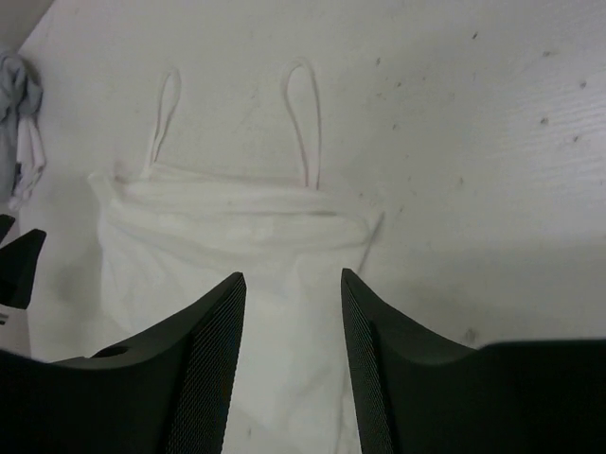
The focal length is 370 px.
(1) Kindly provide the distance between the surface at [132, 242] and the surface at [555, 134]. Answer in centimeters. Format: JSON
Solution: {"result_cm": 38.4}
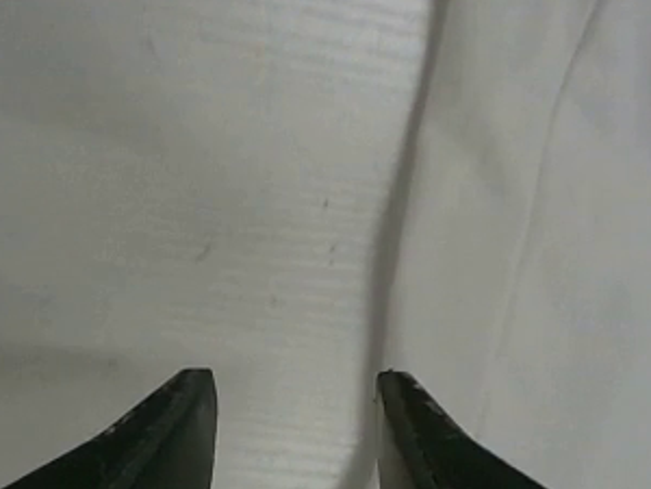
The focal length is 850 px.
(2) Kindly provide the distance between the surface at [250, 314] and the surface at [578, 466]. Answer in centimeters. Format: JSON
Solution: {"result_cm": 10.0}
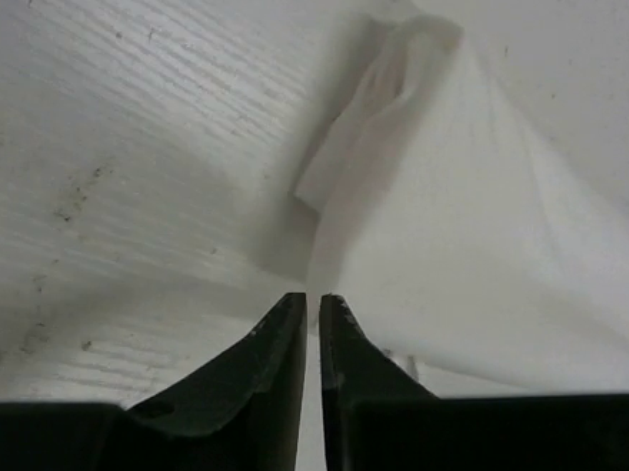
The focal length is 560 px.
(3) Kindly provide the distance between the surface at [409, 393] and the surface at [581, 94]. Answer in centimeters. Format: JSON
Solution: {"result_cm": 24.0}
